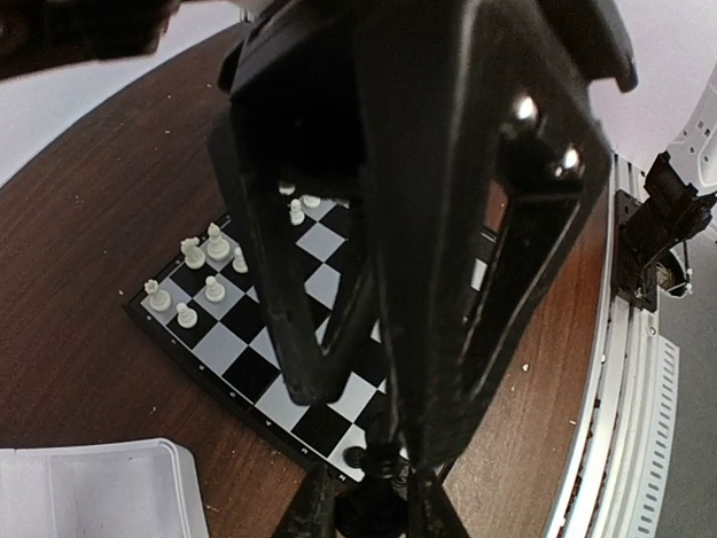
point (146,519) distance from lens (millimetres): 206
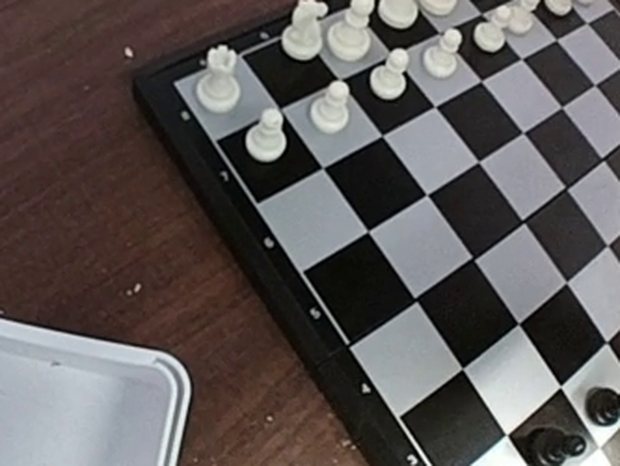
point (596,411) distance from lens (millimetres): 230
